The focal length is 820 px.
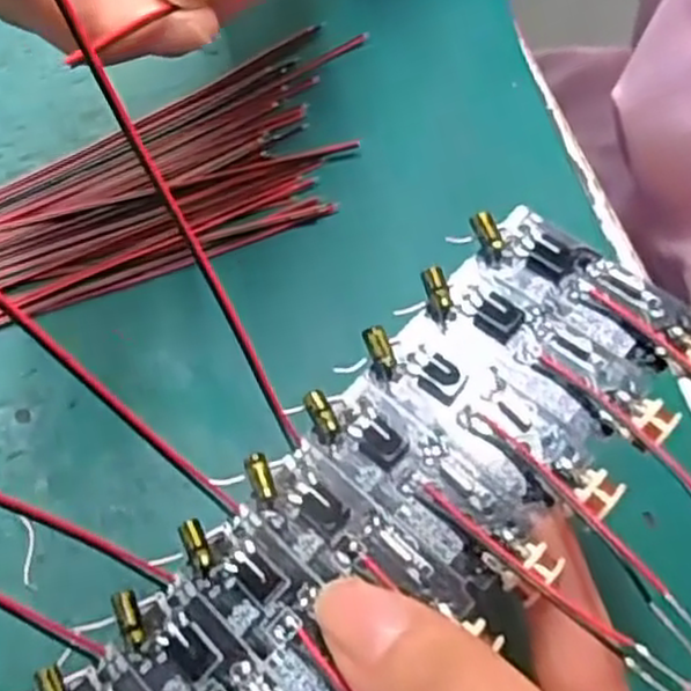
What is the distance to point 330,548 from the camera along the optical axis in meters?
0.14

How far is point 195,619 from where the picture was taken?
0.14 metres

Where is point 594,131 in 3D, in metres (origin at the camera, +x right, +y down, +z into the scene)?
(0.112, -0.102, 0.401)

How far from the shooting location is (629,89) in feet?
0.83

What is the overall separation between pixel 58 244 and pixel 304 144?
0.08 meters

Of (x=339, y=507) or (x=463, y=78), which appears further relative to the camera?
(x=463, y=78)

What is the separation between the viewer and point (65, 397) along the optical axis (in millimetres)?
191

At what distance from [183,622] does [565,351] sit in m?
0.08

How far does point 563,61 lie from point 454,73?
0.576 ft

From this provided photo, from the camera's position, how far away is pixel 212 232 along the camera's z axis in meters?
0.21

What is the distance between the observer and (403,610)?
0.13 m

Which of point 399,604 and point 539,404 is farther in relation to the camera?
point 539,404

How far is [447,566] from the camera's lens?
5.64 inches

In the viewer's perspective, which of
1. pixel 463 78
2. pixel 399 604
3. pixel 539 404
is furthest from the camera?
pixel 463 78

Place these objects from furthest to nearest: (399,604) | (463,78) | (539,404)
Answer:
1. (463,78)
2. (539,404)
3. (399,604)

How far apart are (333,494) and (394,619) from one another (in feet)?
0.08

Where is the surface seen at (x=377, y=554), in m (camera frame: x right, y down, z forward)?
(0.004, 0.033, 0.144)

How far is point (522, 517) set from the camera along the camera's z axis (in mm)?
146

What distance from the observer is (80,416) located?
190mm

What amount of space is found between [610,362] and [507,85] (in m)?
0.14

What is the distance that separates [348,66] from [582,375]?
141 millimetres

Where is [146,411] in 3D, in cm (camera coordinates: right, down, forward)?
(-4.9, 1.6, 19.6)
